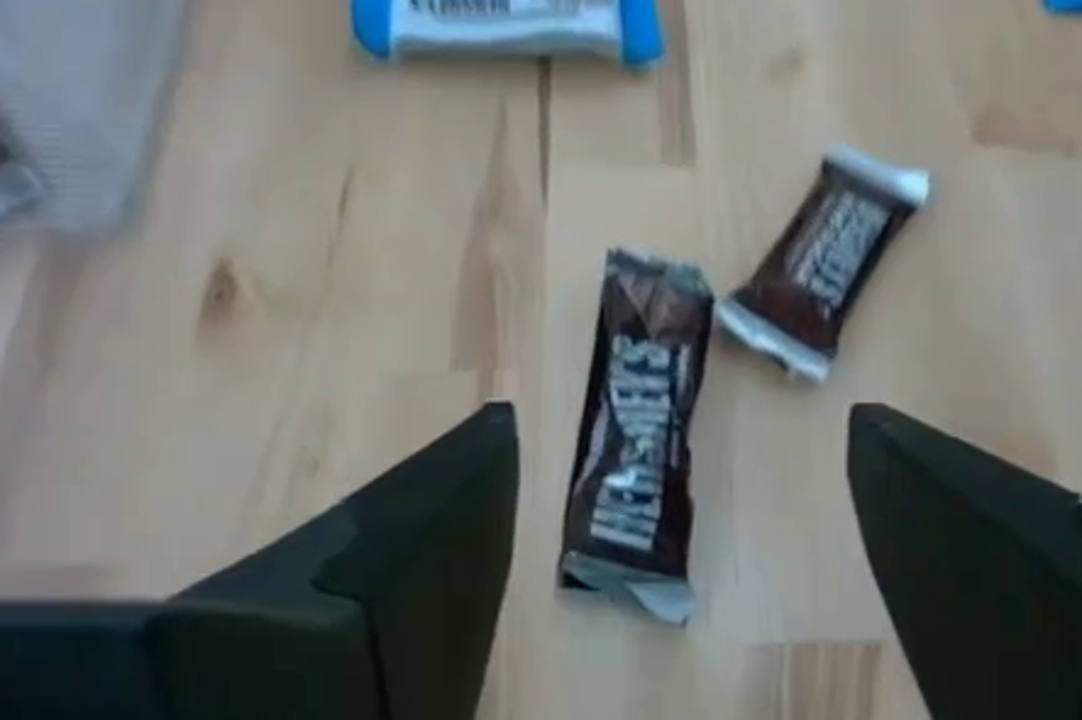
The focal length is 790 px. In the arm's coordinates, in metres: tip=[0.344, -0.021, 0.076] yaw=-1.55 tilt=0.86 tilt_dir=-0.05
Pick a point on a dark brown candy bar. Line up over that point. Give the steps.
Dark brown candy bar: at (626, 506)
Going straight down, the gripper lands at: (637, 543)
Error right in the picture ≈ -0.003 m
Error up in the picture ≈ 0.008 m
Picture right, in the arm's axes = (cos(yaw), sin(yaw)) = (cos(-1.55), sin(-1.55)) = (0.021, -1.000)
Picture up, in the arm's axes = (-sin(yaw), cos(yaw)) = (1.000, 0.021)
Move = error right · picture right + error up · picture up = -0.003 · (0.021, -1.000) + 0.008 · (1.000, 0.021) = (0.008, 0.003) m
Target = tip + move = (0.344, -0.021) + (0.008, 0.003) = (0.352, -0.018) m
Length of the move = √(0.008² + 0.003²) = 0.009 m
Already lined up (within 0.02 m)? 0.009 < 0.02, so yes
